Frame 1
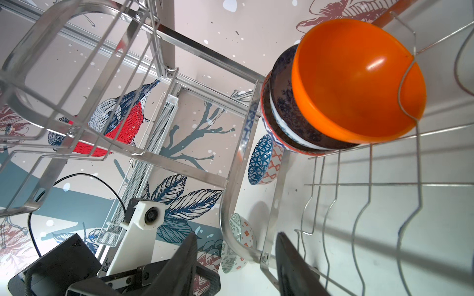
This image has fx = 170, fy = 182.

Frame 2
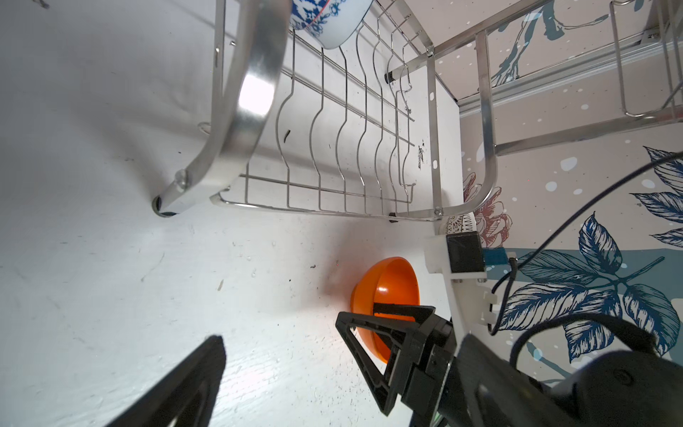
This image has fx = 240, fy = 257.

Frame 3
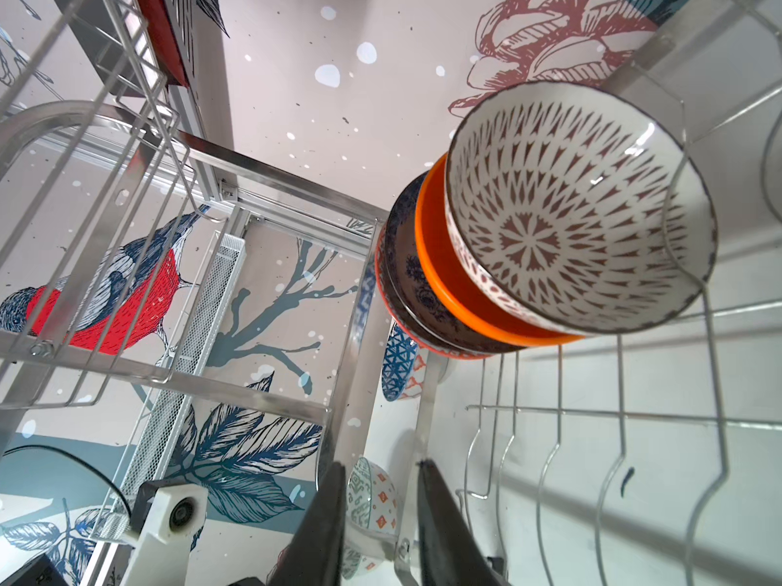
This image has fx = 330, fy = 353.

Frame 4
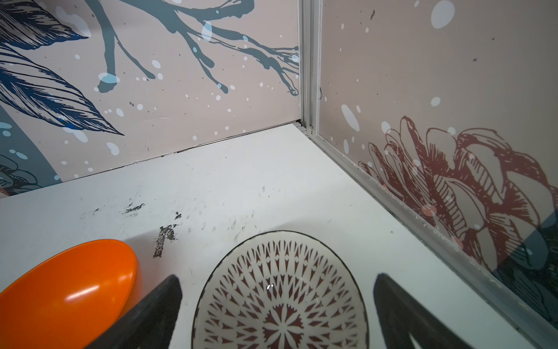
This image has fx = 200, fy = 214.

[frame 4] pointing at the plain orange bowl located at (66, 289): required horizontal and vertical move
Translate 18.9 cm left and 8.0 cm down.
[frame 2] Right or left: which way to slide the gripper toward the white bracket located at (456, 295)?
I'm going with right.
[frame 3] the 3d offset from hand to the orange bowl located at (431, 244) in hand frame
2.7 cm right, 3.3 cm up and 9.1 cm forward in the hand's frame.
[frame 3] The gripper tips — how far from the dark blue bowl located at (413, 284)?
Approximately 10.8 cm.
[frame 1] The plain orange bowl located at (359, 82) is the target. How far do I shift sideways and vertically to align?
Adjust 12.3 cm right and 6.6 cm up.
